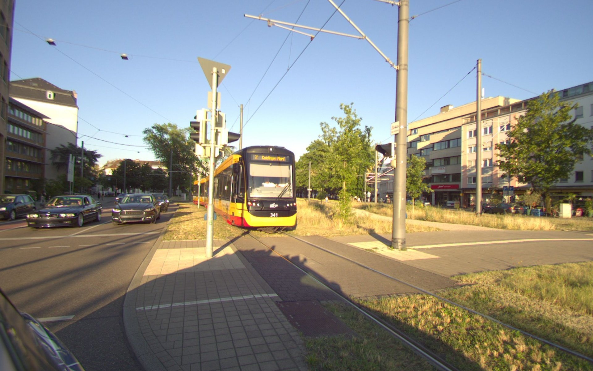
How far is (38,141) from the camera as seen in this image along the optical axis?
62242 millimetres

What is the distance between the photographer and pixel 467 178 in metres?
60.7

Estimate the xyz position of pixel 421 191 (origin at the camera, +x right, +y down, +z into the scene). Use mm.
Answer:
(10299, 522, 24475)

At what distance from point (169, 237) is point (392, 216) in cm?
1962

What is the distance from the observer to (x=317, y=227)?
1489 cm

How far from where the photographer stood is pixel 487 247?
889 cm

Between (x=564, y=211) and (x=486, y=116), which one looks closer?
(x=564, y=211)

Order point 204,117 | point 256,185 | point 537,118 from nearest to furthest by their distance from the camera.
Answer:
1. point 204,117
2. point 256,185
3. point 537,118

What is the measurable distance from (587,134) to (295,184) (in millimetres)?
41319

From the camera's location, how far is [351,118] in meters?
14.3

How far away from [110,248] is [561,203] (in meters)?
50.0

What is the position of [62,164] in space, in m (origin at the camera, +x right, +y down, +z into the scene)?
(-51.28, -4.41, 68.84)

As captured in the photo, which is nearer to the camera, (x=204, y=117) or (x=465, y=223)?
(x=204, y=117)

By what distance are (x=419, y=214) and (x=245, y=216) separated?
49.1ft

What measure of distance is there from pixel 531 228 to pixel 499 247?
774cm

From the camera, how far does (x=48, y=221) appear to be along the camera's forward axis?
12560mm

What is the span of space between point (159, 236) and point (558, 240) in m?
13.2

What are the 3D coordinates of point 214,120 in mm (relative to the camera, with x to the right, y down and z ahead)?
(-1856, -1473, 7347)

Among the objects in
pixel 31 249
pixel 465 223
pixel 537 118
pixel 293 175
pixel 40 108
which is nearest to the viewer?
pixel 31 249

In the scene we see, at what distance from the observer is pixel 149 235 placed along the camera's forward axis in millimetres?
11062

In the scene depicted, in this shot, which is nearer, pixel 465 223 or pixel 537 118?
pixel 465 223

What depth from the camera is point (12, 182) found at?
2132 inches

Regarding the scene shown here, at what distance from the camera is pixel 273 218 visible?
11.2 m
